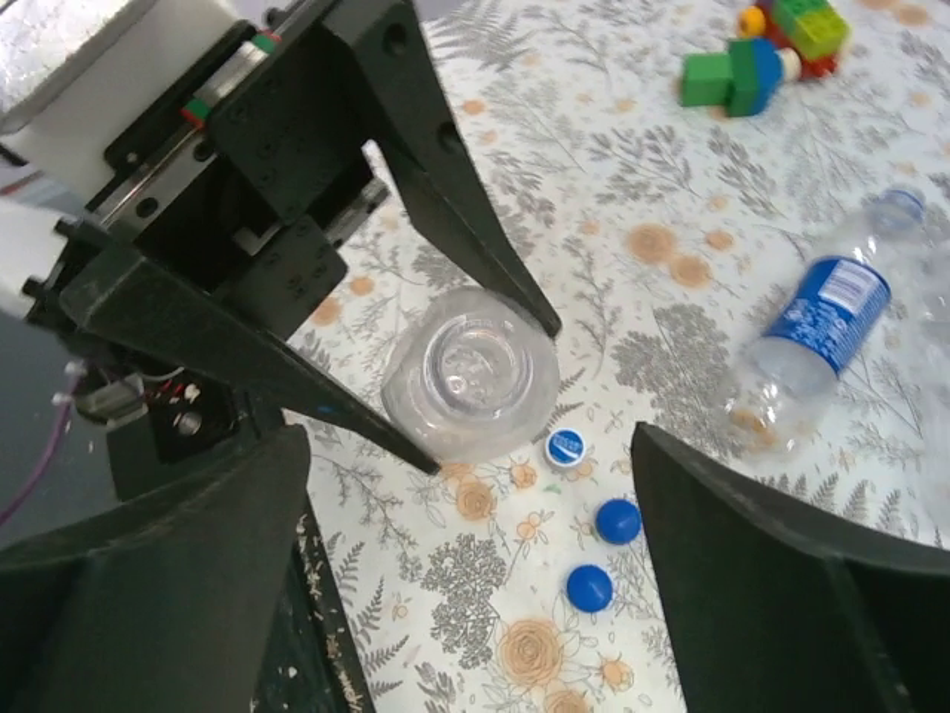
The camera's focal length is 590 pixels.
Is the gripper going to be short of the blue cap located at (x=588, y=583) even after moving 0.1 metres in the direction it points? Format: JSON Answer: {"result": false}
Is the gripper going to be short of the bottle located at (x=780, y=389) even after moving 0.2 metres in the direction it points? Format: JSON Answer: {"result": false}
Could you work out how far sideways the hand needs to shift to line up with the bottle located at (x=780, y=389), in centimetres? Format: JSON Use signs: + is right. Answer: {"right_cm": 21.4}
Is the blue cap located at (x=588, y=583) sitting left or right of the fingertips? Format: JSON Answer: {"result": "right"}
